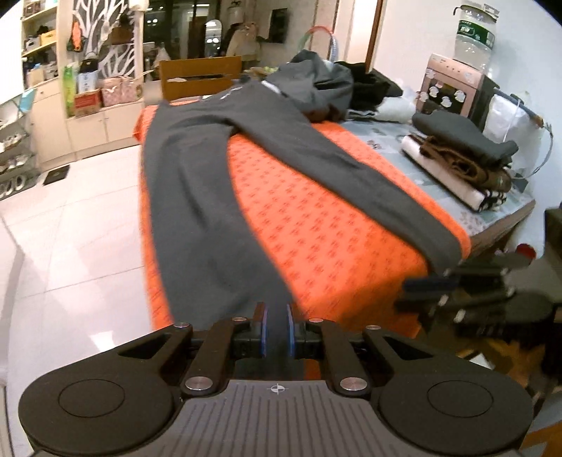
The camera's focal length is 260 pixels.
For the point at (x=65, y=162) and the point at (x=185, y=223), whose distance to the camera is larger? point at (x=65, y=162)
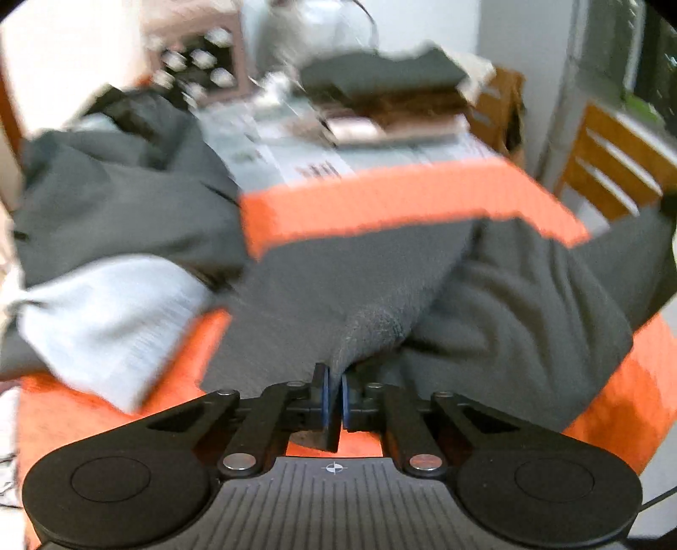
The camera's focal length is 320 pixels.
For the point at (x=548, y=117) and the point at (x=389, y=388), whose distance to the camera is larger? point at (x=548, y=117)
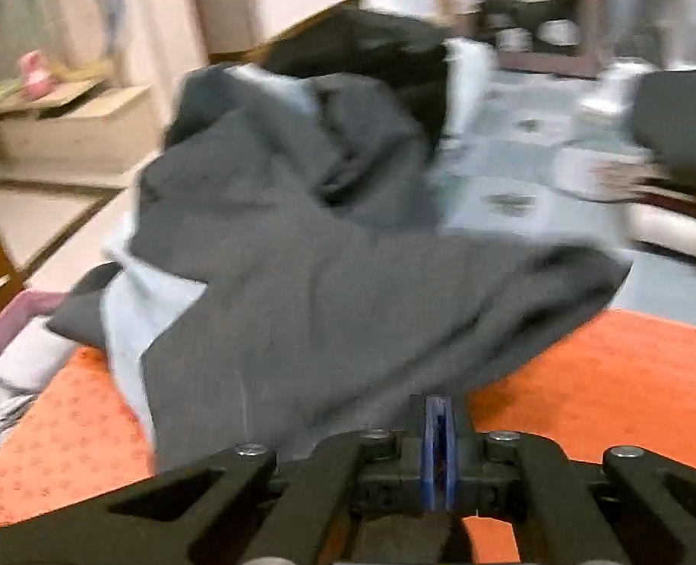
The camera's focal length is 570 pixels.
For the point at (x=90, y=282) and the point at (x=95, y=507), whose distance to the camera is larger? point at (x=90, y=282)
